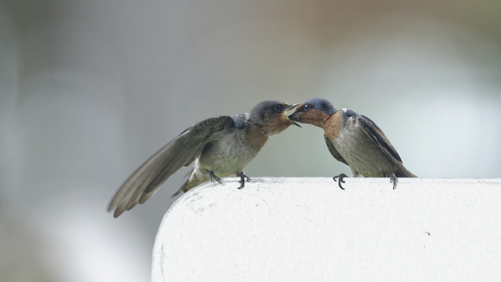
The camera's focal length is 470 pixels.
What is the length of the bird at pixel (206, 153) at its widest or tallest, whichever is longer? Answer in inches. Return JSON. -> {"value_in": 6.0}
